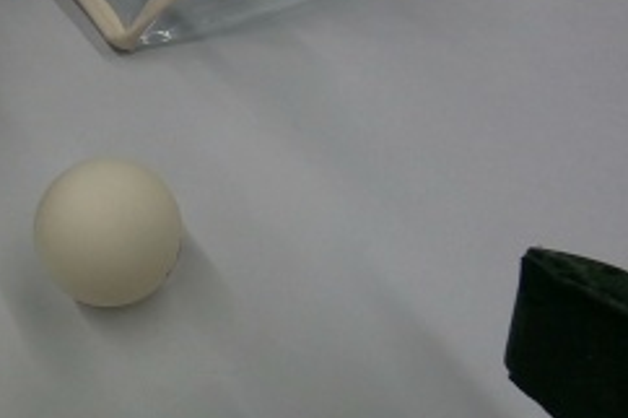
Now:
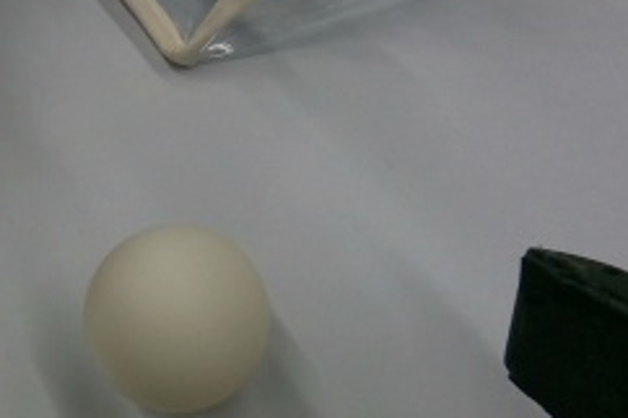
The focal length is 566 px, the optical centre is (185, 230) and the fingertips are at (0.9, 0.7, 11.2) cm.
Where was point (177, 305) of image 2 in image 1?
[105, 215]
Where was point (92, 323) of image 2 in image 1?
[40, 239]
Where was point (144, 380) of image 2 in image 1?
[81, 277]
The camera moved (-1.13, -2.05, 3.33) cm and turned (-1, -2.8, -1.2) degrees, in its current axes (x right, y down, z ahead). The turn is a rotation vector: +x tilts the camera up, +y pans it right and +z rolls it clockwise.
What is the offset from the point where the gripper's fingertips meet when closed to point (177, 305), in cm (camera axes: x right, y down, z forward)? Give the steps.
Match in image 1: (105, 215)
Lens distortion: small
Without the rotation = (105, 215) rotated by (1, 2.8, 1.2) degrees = (133, 204)
Shift in y = 204 - 305 = -101 px
Pixels from centre = 204 - 230 = -26 px
Depth = (focal length * move down - pixels from centre * move ahead) / shift = (566 * (-2.05) - (-26) * 3.33) / (-101) = (-1160.3 - (-86.58)) / (-101) = -1073.72 / (-101) = 10.6 cm
Right of the camera = (x - centre x) * depth / focal length = (177 - 185) * 10.6 / 566 = -0.1 cm
Down from the camera = (y - centre y) * depth / focal length = (305 - 230) * 10.6 / 566 = 1.4 cm
From the fingertips = (right, down, depth) - fingertips = (-0.1, 1.4, 10.6) - (0.9, 0.7, 11.2) = (-1.0, 0.7, -0.6) cm
Would the fingertips close on that exact spot? yes
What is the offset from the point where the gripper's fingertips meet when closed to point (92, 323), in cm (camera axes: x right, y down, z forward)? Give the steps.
Match in image 1: (40, 239)
Lens distortion: small
Without the rotation = (40, 239) rotated by (1, 2.8, 1.2) degrees = (69, 226)
Shift in y = 226 - 323 = -97 px
Pixels from centre = 226 - 230 = -4 px
Depth = (focal length * move down - pixels from centre * move ahead) / shift = (566 * (-2.05) - (-4) * 3.33) / (-97) = (-1160.3 - (-13.32)) / (-97) = -1146.98 / (-97) = 11.8 cm
Right of the camera = (x - centre x) * depth / focal length = (92 - 185) * 11.8 / 566 = -1.9 cm
Down from the camera = (y - centre y) * depth / focal length = (323 - 230) * 11.8 / 566 = 1.9 cm
From the fingertips = (right, down, depth) - fingertips = (-1.9, 1.9, 11.8) - (0.9, 0.7, 11.2) = (-2.8, 1.2, 0.6) cm
Would the fingertips close on that exact spot? maybe
